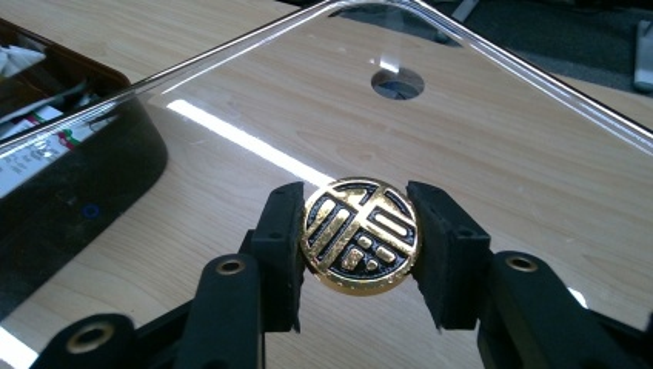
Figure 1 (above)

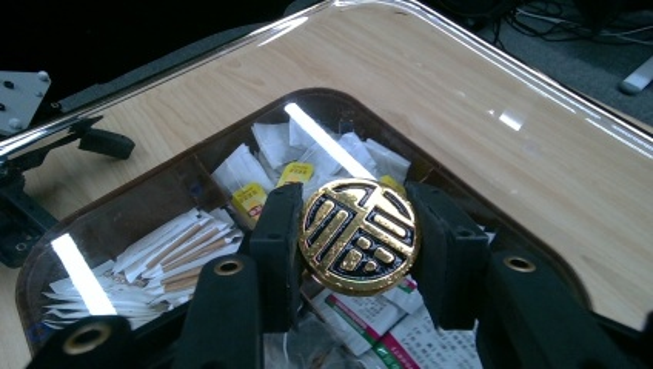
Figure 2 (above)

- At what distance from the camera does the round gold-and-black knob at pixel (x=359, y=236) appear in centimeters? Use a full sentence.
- The depth of the round gold-and-black knob at pixel (x=359, y=236) is 8.4 centimetres.
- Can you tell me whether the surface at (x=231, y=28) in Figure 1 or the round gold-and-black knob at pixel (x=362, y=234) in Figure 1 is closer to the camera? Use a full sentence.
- The surface at (x=231, y=28) in Figure 1 and the round gold-and-black knob at pixel (x=362, y=234) in Figure 1 differ in depth, and the closer of them is the round gold-and-black knob at pixel (x=362, y=234) in Figure 1.
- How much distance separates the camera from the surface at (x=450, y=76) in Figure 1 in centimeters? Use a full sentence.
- The surface at (x=450, y=76) in Figure 1 has a depth from the camera of 32.1 centimetres.
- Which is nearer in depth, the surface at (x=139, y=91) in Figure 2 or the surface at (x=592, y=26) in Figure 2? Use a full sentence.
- Between the surface at (x=139, y=91) in Figure 2 and the surface at (x=592, y=26) in Figure 2, the one more in the foreground is the surface at (x=139, y=91) in Figure 2.
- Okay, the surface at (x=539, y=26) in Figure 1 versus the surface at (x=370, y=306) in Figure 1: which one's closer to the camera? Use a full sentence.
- Between the surface at (x=539, y=26) in Figure 1 and the surface at (x=370, y=306) in Figure 1, the one that comes first in depth is the surface at (x=370, y=306) in Figure 1.
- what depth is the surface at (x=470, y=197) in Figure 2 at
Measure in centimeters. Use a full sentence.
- The distance from the camera to the surface at (x=470, y=197) in Figure 2 comes out to 22.2 centimetres.
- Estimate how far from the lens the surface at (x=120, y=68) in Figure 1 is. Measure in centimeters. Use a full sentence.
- Judging by eye, the surface at (x=120, y=68) in Figure 1 is 34.3 centimetres from the camera.
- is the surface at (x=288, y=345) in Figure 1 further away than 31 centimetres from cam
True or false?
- False
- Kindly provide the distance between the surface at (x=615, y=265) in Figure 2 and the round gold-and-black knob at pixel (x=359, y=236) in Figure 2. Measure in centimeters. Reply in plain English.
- Straight-line distance, the surface at (x=615, y=265) in Figure 2 to the round gold-and-black knob at pixel (x=359, y=236) in Figure 2: 27.7 centimetres.
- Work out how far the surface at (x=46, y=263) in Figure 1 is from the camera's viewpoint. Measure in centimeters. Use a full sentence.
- The camera sees the surface at (x=46, y=263) in Figure 1 at a depth of 20.3 centimetres.
